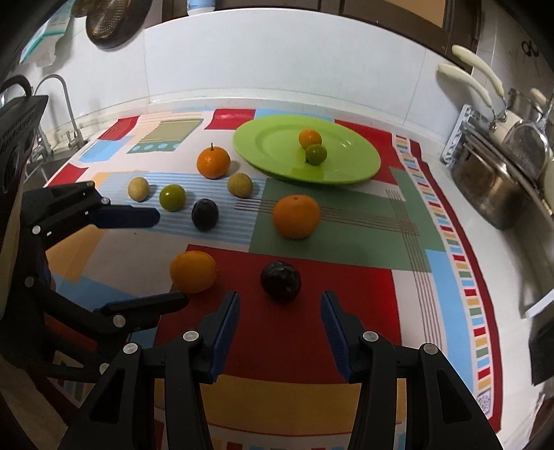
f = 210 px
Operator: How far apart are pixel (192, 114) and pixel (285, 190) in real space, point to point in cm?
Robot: 30.4 centimeters
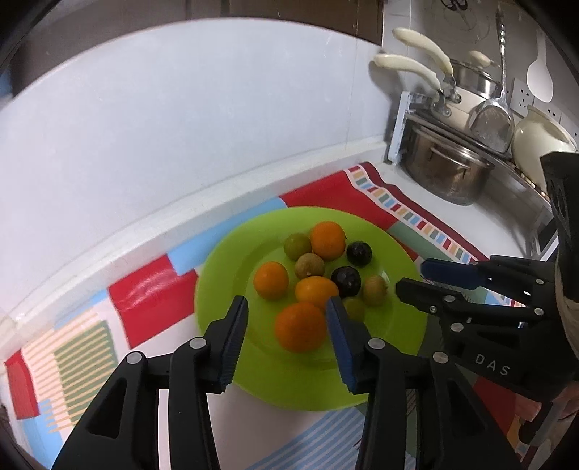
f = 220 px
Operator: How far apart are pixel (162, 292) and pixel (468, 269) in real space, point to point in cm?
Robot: 27.5 centimeters
